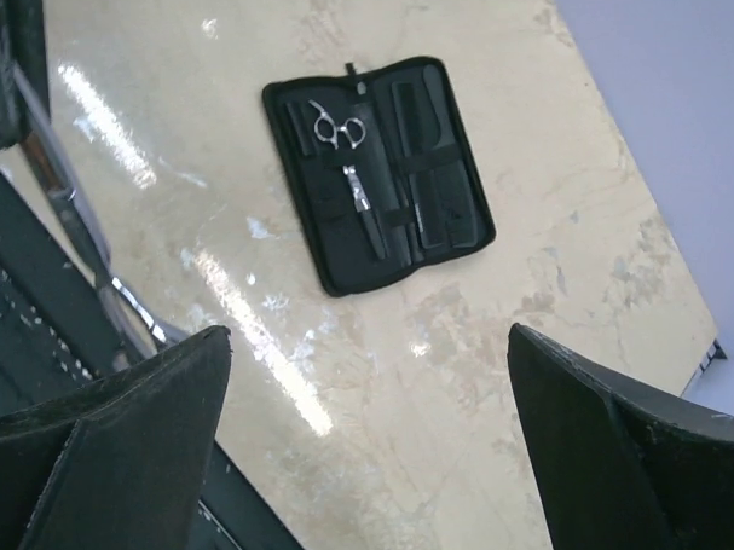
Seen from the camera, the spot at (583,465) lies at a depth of 3.7 inches.
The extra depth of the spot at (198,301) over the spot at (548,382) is 11.9 inches.
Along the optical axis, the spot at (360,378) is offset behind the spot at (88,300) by 3.9 inches.
